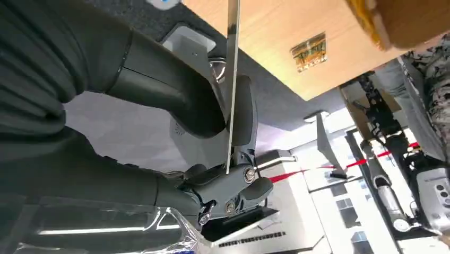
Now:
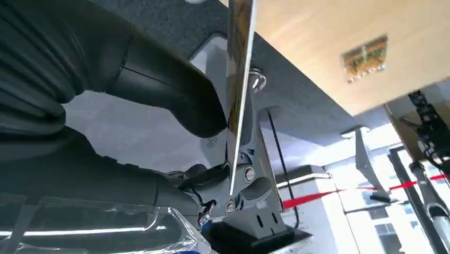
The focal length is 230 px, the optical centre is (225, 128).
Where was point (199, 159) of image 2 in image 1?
[170, 148]
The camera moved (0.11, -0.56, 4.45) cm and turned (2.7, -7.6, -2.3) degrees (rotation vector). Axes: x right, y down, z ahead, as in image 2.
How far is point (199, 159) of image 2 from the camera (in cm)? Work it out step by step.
Match in image 1: (170, 148)
Lens distortion: small
Corrected for the turn = (170, 148) rotated by (-2.7, 7.6, 2.3) degrees = (200, 157)
Disparity in y = 157 - 159 = -2 px, too small to triangulate
Estimated depth ≈ 315.7 cm
